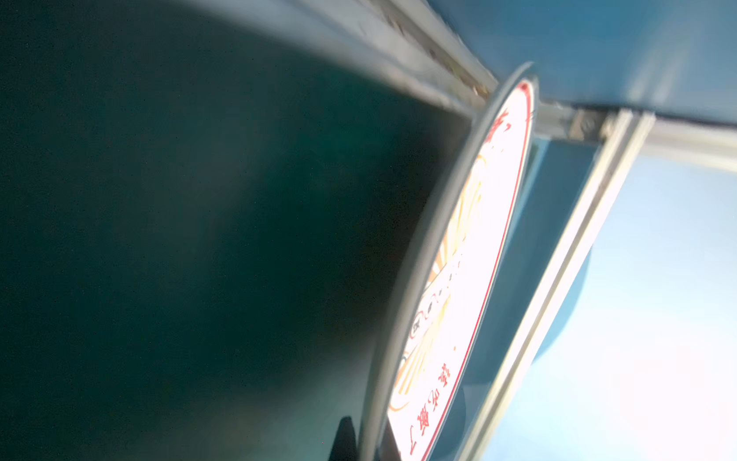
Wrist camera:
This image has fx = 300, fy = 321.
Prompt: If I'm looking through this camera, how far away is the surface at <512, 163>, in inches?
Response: Somewhere near 5.4 in.

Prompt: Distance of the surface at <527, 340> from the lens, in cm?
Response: Maybe 38.6 cm.

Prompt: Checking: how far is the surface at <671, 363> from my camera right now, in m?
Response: Estimated at 0.342 m.

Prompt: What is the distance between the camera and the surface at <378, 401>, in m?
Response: I'd estimate 0.070 m.

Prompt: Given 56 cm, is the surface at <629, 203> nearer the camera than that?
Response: Yes

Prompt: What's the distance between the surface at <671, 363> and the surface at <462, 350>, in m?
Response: About 0.346 m.

